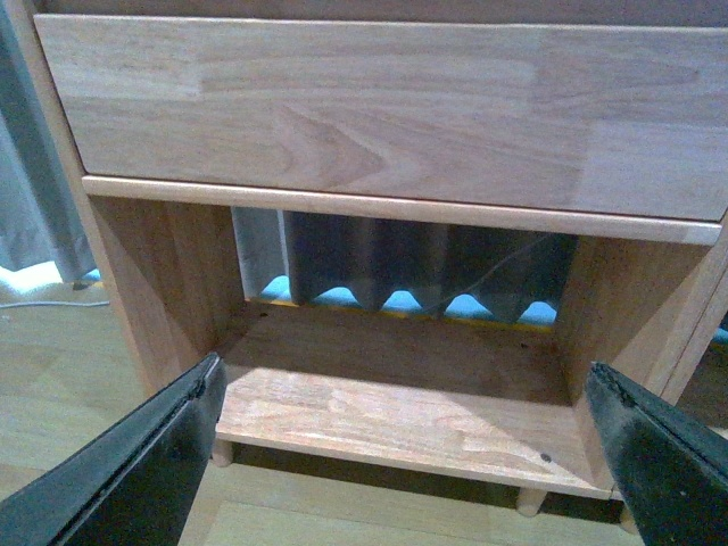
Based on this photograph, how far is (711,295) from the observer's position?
0.379 m

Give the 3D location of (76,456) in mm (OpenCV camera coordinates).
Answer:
(-44, 27, 69)

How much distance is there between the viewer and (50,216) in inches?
36.81

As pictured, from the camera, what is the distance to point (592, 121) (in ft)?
1.061

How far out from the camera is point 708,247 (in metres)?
0.357

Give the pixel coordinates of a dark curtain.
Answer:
(398, 256)

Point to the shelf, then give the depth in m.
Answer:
(386, 423), 0.607 m

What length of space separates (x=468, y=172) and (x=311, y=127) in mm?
129

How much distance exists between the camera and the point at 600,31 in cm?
29.6

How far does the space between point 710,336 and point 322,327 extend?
546 millimetres

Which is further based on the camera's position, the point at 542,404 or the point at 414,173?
the point at 542,404

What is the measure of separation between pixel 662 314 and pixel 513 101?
24.6 centimetres

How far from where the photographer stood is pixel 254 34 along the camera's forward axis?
0.330 meters

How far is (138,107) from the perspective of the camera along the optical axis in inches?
14.82

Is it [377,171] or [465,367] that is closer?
[377,171]

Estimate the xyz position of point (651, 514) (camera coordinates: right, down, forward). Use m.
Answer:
(0.052, 0.043, 0.082)

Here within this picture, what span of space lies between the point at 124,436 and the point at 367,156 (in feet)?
1.038

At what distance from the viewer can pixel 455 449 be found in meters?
0.571

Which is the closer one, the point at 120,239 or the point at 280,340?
the point at 120,239
